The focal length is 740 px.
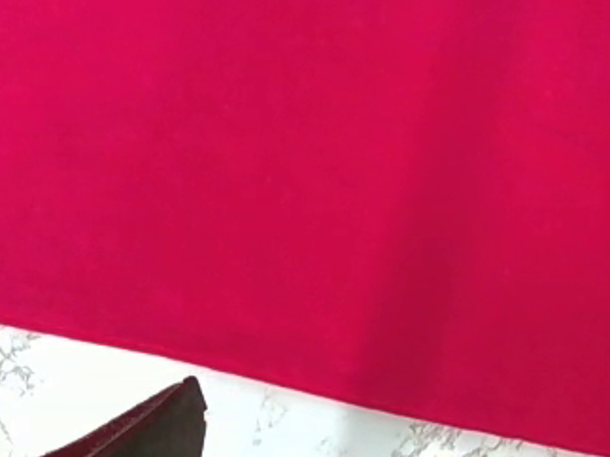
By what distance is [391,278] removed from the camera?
26.0cm

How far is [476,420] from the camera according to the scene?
25.4cm

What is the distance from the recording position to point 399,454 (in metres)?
0.255

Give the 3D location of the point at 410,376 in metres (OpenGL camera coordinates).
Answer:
(0.037, -0.053, -0.257)

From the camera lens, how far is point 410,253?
0.261 m

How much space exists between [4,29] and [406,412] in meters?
0.191

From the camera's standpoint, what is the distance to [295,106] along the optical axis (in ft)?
0.880

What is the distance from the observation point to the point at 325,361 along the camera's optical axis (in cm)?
25.9

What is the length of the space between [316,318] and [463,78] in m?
0.101

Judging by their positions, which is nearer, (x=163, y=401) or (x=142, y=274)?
(x=163, y=401)

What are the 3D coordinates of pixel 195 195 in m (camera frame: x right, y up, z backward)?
(-0.037, 0.011, -0.267)

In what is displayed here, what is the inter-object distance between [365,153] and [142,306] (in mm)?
94

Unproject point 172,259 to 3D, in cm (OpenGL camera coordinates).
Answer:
(-4.5, -1.1, -26.5)

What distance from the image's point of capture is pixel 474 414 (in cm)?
25.4

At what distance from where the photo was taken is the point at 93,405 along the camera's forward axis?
262 mm

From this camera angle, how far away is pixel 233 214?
265 millimetres

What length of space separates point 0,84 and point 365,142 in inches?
4.92

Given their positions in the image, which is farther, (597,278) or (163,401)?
(597,278)

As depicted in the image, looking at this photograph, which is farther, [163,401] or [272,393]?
[272,393]

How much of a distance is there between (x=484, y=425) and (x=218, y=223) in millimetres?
118
